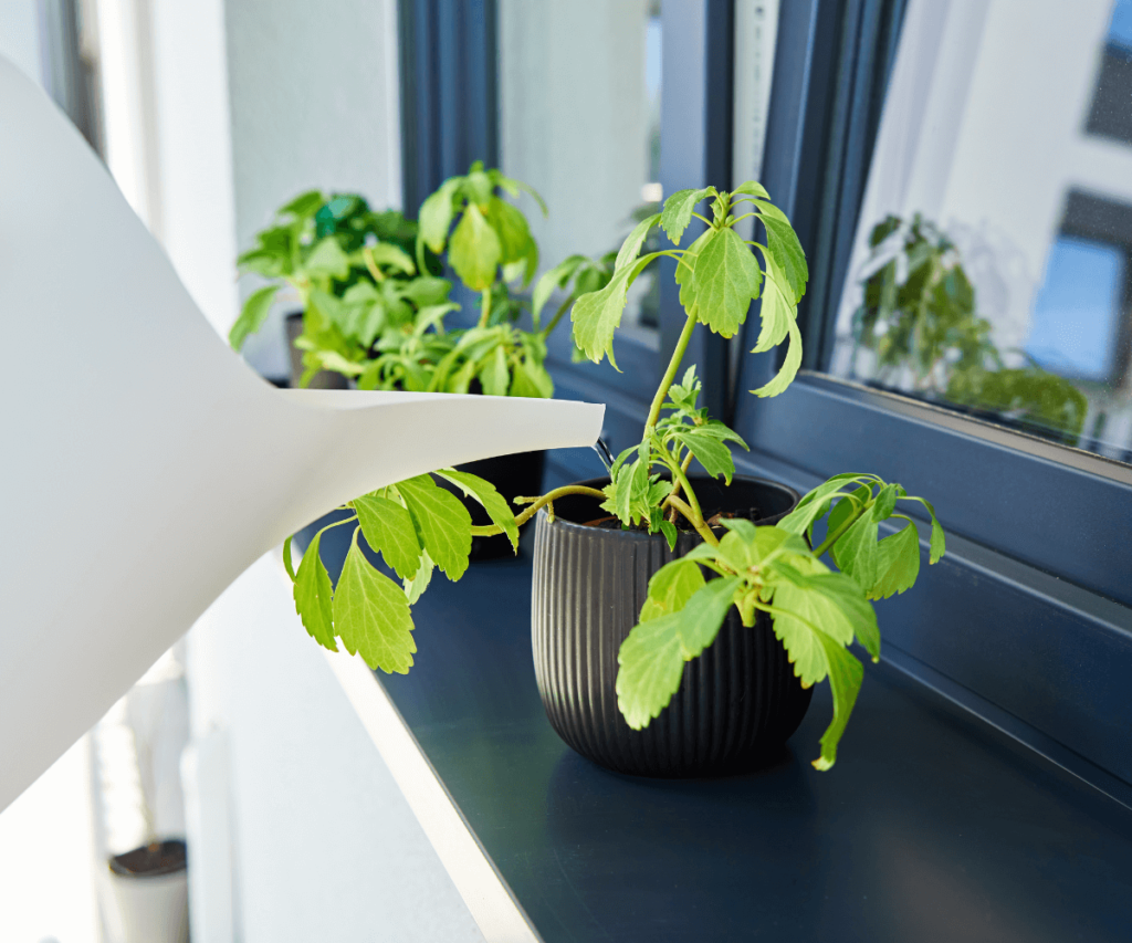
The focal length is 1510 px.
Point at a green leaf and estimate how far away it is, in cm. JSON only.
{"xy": [668, 651], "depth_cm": 55.7}
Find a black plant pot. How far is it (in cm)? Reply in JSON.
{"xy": [604, 615], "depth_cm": 72.4}
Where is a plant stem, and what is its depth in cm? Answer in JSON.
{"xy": [536, 505], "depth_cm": 74.7}
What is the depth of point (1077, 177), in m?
0.83
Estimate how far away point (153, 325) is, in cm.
41.6
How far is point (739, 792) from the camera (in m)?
0.76
